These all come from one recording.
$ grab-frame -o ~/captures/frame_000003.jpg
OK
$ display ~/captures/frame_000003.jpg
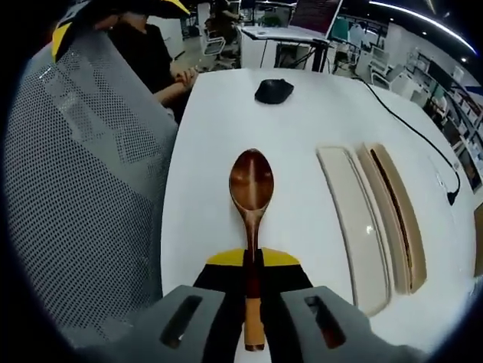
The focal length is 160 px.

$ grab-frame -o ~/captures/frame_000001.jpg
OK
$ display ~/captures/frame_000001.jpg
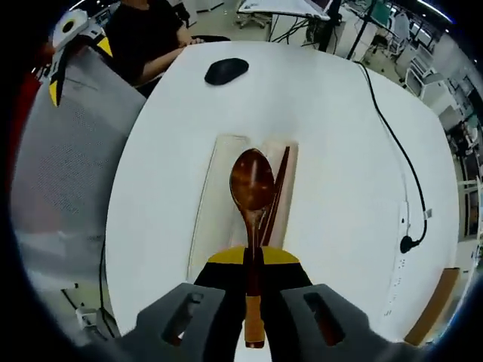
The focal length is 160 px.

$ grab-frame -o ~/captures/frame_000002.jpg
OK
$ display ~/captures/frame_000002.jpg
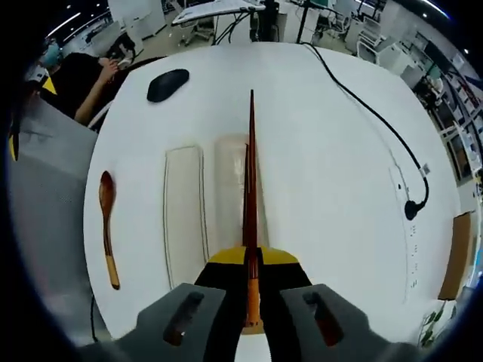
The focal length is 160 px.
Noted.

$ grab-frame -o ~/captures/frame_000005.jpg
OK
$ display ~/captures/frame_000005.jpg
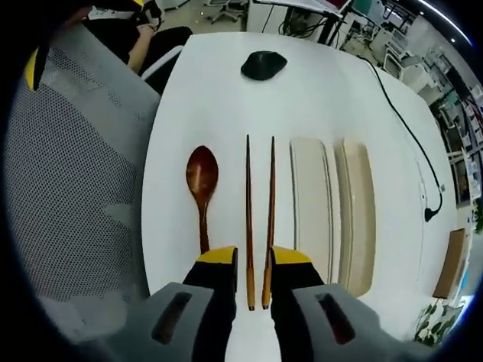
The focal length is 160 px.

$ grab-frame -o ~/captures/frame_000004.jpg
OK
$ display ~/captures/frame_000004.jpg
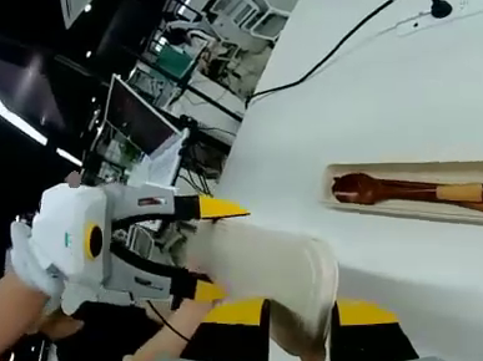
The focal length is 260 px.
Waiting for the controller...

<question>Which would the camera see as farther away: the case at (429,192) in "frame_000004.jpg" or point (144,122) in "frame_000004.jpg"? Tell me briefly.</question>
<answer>Looks like point (144,122) in "frame_000004.jpg".</answer>
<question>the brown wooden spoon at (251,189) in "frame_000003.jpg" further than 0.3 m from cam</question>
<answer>No</answer>
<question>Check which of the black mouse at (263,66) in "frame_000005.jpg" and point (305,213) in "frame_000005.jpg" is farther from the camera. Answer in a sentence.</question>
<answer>The black mouse at (263,66) in "frame_000005.jpg" is deeper.</answer>
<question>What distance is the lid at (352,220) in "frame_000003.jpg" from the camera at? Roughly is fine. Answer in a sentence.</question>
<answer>It's 0.15 m away.</answer>
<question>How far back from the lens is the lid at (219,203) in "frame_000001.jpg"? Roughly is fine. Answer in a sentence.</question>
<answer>The lid at (219,203) in "frame_000001.jpg" sits about 0.22 m away.</answer>
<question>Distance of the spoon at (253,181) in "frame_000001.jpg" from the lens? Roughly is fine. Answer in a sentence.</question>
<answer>It's 0.14 m away.</answer>
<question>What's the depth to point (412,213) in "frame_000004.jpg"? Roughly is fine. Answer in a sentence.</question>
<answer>Its depth is about 0.21 m.</answer>
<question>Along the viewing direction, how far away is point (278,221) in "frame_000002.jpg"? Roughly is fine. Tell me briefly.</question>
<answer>Roughly 0.18 m.</answer>
